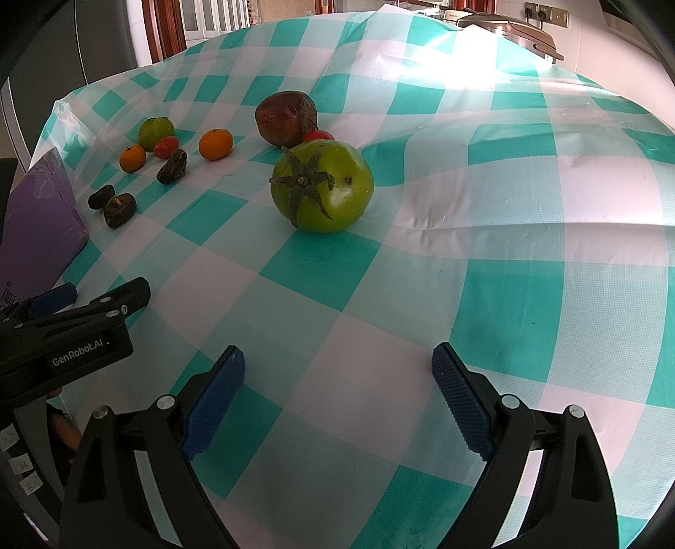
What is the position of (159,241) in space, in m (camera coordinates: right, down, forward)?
(-0.148, -0.030, 0.177)

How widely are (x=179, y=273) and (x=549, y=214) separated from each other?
0.23 meters

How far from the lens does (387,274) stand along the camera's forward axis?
0.15 meters

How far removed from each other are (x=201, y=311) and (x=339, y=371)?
0.09 meters

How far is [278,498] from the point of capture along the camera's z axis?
7.9 cm

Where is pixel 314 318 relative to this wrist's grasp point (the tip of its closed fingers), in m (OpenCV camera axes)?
(-0.014, -0.016, 0.006)

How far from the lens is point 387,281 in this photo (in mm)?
147

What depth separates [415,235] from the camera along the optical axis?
164mm

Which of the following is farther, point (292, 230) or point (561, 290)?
point (292, 230)

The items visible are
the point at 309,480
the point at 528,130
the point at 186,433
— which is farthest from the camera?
the point at 528,130

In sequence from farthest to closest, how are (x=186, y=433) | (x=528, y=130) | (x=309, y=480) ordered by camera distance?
(x=528, y=130) > (x=309, y=480) > (x=186, y=433)

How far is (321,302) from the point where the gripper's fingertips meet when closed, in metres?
0.03

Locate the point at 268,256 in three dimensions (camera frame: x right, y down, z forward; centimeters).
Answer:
(-4.5, -1.4, 16.3)

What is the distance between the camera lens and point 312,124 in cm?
24.2

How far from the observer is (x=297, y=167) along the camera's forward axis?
133mm

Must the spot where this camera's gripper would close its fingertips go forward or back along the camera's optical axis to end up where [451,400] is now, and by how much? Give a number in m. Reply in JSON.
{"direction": "back", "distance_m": 0.040}

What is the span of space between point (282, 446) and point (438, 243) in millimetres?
140

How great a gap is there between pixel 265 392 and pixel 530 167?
176 mm

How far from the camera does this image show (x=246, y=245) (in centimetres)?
16.9

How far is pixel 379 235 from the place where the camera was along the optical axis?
0.555 ft

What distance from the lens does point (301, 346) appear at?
0.12m

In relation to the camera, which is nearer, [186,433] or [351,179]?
[186,433]

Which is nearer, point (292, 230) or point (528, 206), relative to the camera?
point (528, 206)

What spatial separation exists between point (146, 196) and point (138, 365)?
0.686ft

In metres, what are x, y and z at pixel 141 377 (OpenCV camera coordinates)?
(-0.114, 0.057, 0.111)

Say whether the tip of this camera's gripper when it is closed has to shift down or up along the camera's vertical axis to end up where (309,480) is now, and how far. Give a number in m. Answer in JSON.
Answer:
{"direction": "down", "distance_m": 0.049}

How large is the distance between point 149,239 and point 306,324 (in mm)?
166
